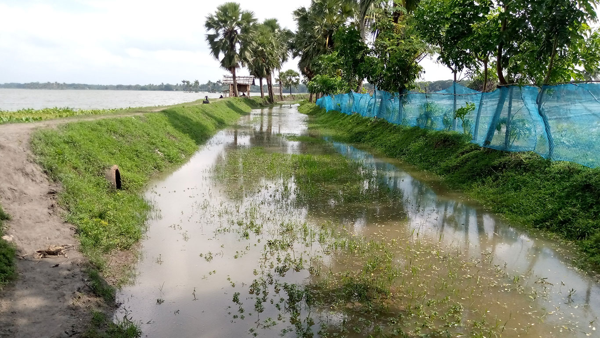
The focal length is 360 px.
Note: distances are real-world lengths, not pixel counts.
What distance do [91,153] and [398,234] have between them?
22.8ft

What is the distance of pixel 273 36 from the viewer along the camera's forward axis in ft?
165

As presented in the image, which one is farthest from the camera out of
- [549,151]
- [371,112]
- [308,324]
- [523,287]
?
[371,112]

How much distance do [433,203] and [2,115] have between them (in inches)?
536

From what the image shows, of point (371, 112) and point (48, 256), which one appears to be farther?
point (371, 112)

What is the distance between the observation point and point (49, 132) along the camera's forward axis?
25.6ft

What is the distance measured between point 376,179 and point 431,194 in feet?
5.31

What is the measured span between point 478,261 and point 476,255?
0.17m

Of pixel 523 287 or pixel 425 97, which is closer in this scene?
pixel 523 287

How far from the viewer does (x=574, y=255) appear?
201 inches

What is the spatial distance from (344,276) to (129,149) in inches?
312

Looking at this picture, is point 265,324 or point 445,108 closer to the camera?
point 265,324

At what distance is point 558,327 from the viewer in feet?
11.9

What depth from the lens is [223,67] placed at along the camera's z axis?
38938 millimetres

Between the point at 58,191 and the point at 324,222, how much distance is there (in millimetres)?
4562

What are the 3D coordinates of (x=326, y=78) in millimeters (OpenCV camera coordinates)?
(1995, -6923, 27359)

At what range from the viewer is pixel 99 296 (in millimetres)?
4074

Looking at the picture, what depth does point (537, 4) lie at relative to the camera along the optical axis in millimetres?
6969

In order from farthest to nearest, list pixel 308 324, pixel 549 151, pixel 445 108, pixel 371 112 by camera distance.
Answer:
pixel 371 112
pixel 445 108
pixel 549 151
pixel 308 324

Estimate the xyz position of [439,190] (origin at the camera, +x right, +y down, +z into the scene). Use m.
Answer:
(3.29, 0.51, 8.47)

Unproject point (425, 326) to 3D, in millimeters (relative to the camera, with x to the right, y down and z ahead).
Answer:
(1286, 1610, 3664)

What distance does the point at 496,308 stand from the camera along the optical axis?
156 inches

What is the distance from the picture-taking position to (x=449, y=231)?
6.12 meters
